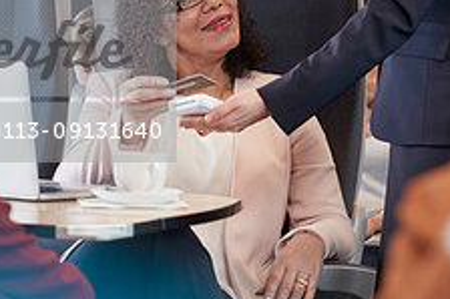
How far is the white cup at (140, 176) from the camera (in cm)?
200.6
